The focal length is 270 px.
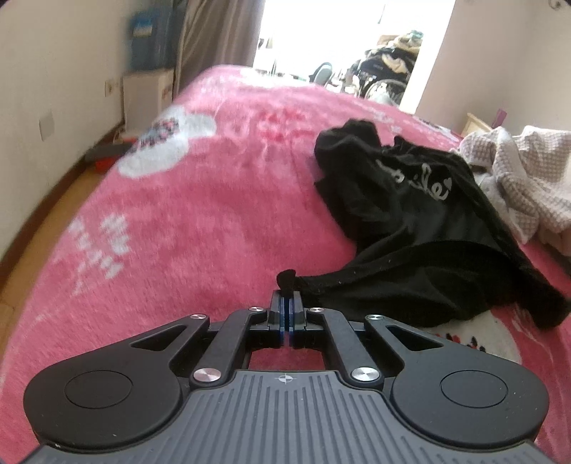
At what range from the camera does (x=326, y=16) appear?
2.25 meters

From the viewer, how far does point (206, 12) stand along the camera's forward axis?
3.521ft

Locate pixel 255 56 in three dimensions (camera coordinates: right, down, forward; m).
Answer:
(-0.186, -1.068, 1.326)

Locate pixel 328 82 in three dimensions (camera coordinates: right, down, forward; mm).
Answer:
(373, -1348, 2059)

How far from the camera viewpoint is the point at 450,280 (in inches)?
8.21

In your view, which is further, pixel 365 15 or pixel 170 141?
pixel 365 15

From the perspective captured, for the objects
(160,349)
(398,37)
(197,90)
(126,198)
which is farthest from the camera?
(398,37)

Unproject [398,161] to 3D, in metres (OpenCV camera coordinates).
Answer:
(0.177, -0.118, 0.384)

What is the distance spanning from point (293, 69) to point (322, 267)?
2638 mm

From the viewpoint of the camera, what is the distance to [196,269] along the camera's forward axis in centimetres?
20.0

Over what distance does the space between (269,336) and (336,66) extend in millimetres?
2561

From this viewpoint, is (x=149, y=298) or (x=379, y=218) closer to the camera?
(x=149, y=298)

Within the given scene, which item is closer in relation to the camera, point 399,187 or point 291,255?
point 291,255

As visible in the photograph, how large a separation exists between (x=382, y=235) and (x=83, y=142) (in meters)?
1.32

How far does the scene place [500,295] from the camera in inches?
9.15

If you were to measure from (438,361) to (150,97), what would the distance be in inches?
62.10

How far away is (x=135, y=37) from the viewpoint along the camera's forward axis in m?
0.93

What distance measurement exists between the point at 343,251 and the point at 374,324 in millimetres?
164

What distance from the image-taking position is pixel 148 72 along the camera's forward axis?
3.571ft

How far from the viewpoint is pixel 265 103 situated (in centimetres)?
51.4

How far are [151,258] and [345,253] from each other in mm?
174

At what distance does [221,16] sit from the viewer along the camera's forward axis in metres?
1.10

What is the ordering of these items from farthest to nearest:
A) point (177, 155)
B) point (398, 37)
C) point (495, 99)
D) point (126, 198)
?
point (398, 37), point (495, 99), point (177, 155), point (126, 198)
